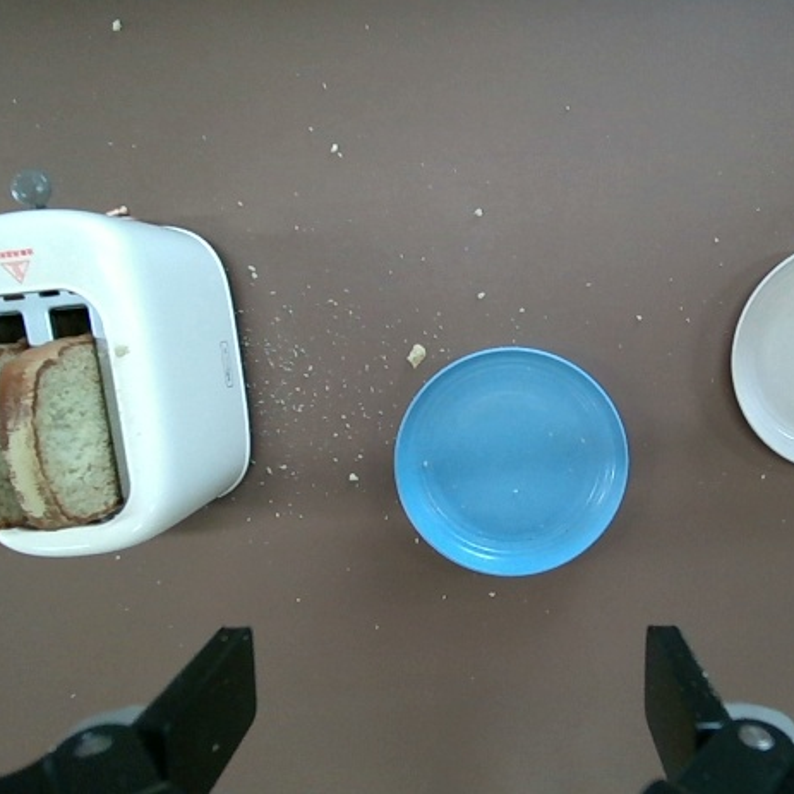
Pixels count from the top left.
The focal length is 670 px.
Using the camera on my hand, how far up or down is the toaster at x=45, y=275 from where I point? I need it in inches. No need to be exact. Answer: up: 4 inches
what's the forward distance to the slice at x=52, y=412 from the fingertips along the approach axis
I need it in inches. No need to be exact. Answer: 8 inches
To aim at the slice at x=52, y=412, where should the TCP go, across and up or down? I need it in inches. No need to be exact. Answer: left: 10 inches, up: 1 inch
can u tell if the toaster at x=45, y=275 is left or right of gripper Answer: left
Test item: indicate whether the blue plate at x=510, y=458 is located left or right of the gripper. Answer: right
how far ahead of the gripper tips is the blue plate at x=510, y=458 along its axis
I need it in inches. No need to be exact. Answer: 16 inches
